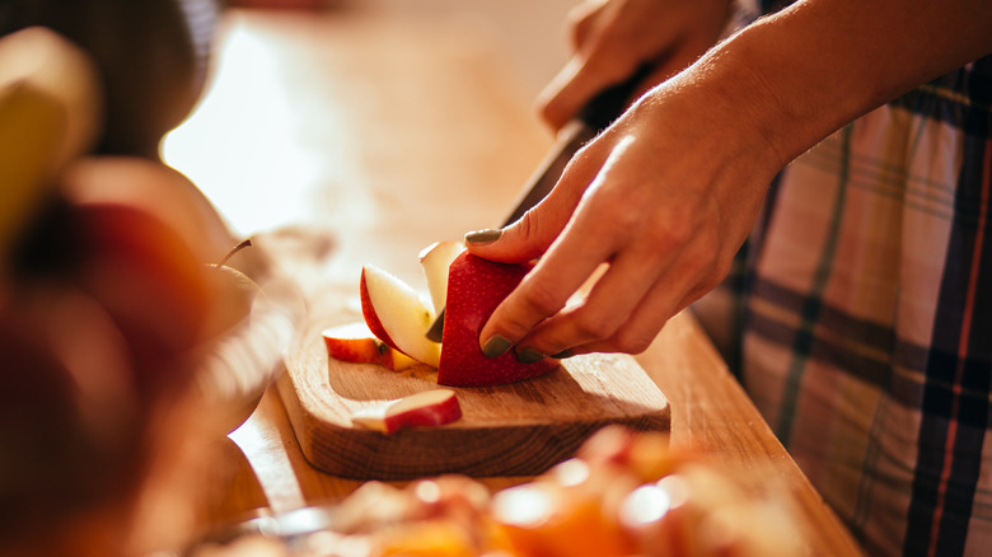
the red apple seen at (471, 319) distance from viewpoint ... 26.6 inches
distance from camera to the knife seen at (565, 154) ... 30.6 inches
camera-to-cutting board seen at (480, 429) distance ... 25.1 inches
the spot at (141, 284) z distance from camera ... 17.9 inches
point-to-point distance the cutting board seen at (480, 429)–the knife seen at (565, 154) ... 7.8 inches
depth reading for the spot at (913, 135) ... 30.5 inches
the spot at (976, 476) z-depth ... 29.5 inches
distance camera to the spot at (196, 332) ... 17.8 inches
